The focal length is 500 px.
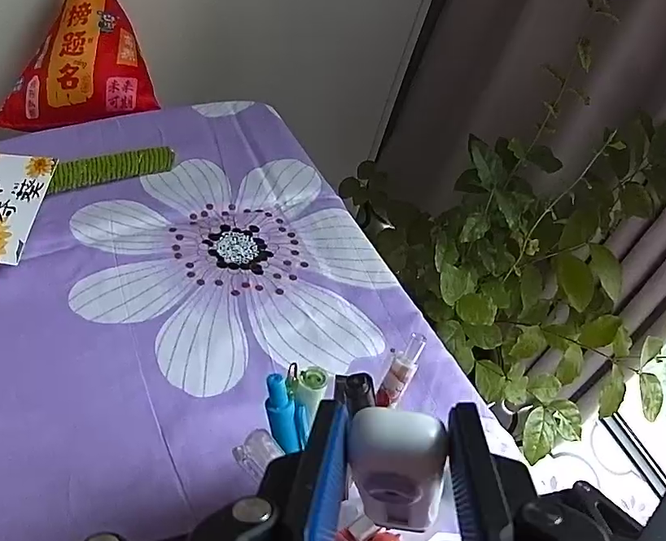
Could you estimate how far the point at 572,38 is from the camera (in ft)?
2.022

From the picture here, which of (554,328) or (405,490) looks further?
(554,328)

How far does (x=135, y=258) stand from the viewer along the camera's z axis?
349 millimetres

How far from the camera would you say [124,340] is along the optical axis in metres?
0.304

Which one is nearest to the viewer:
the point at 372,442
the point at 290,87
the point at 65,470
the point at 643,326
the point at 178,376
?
the point at 372,442

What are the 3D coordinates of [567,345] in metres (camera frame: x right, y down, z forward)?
(0.316, 0.101, 0.618)

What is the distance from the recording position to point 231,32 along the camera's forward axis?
25.81 inches

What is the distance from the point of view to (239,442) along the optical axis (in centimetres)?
27.4

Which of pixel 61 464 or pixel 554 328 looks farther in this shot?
pixel 554 328

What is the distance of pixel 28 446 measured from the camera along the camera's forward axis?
239 millimetres

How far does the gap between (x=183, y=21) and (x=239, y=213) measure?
382 mm

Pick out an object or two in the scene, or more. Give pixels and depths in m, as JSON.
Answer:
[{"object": "leafy plant", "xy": [531, 265], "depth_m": 0.627}, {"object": "green crochet strip", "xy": [112, 163], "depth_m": 0.386}, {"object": "knife", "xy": [396, 468], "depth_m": 0.107}, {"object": "red pyramid pouch", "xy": [84, 60], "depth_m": 0.452}]

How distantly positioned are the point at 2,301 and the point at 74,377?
0.287 ft

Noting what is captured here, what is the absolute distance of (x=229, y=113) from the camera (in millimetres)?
501

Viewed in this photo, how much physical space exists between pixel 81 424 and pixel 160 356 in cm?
6.8

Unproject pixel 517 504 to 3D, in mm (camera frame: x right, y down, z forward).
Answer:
(33, 43, 80)

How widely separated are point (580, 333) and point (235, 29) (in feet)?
2.174

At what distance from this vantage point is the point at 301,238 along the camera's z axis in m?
0.401
